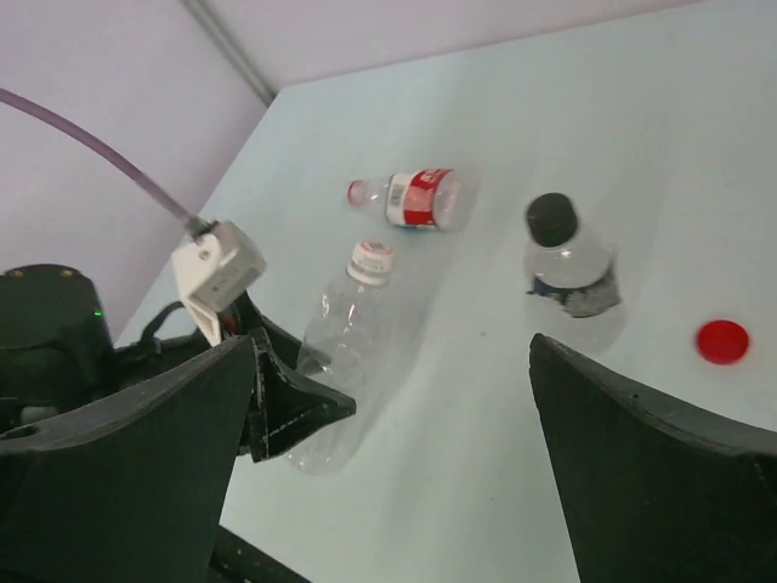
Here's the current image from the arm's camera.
Q: Turn the image a quarter turn anticlockwise: which of the loose red cap @ (722, 341) or the black cap @ (554, 215) is then nearer the left-hand edge? Format: JSON
A: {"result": "the black cap"}
Q: Assuming the lens faces north, is the black cap @ (554, 215) west or east of the white cap @ (372, 258)? Format: JSON
A: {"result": "east"}
Q: For a person facing the camera, which one is on their left, the loose red cap @ (722, 341) or the black cap @ (554, 215)? Format: JSON
A: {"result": "the loose red cap"}
Q: If the loose red cap @ (722, 341) and the white cap @ (372, 258) were both pushed rightward across the camera's view, which of the loose red cap @ (722, 341) or the white cap @ (372, 258) would be in the lead? Format: JSON
A: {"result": "the loose red cap"}
Q: If a horizontal line swept down the image from its top edge, which would it touch first, the loose red cap @ (722, 341) or the black cap @ (554, 215)? Format: JSON
A: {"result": "the black cap"}
